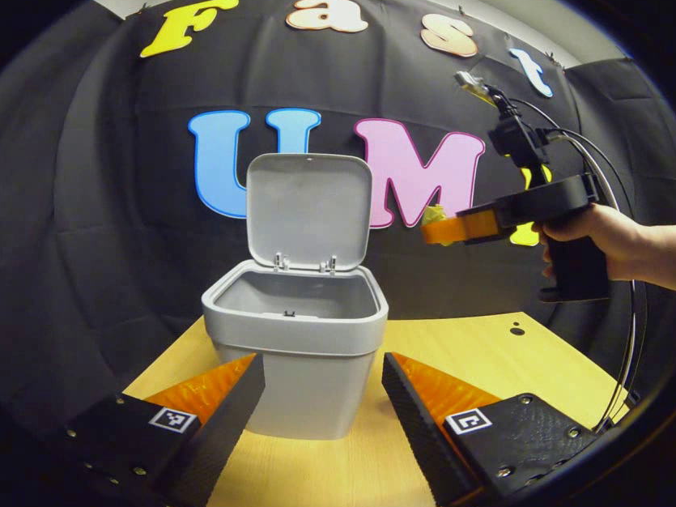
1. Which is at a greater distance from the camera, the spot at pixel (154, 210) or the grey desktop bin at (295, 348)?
The spot at pixel (154, 210).
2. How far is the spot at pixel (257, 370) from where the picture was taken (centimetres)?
13.8 centimetres.
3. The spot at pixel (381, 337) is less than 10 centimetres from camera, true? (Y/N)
N.
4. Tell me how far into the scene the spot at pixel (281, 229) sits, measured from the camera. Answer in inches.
15.9 inches.
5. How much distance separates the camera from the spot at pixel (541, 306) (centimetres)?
76.8 centimetres.
